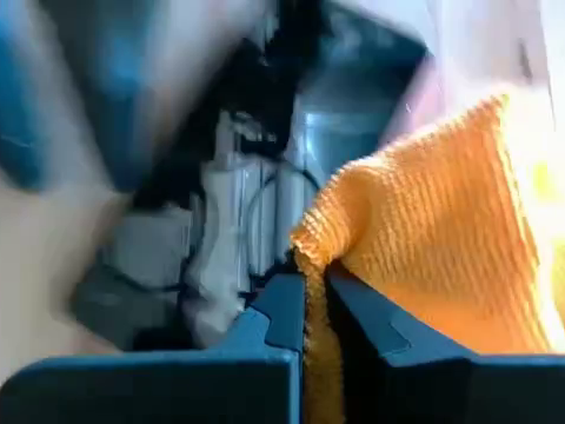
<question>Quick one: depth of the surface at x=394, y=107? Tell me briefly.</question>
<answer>153 millimeters, roughly.</answer>
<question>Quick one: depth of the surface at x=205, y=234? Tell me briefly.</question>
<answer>139 millimeters, roughly.</answer>
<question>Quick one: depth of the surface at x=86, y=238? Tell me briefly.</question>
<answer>137 millimeters, roughly.</answer>
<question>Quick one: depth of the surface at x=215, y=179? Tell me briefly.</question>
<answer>144 millimeters, roughly.</answer>
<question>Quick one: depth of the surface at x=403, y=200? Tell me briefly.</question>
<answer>96 millimeters, roughly.</answer>
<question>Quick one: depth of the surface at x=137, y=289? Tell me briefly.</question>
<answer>133 millimeters, roughly.</answer>
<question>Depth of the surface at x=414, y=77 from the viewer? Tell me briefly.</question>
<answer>156 millimeters or so.</answer>
